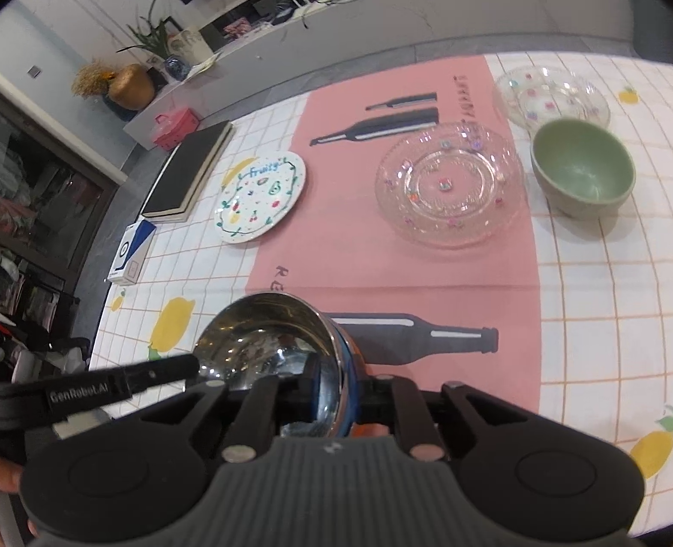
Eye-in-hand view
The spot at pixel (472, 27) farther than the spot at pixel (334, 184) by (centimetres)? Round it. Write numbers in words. Sixty-two centimetres
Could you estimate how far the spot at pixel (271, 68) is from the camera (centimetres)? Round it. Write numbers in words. One hundred thirty-nine centimetres
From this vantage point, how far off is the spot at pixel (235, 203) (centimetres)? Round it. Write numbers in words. Forty-three centimetres
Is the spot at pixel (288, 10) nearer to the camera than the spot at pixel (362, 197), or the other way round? The spot at pixel (362, 197)
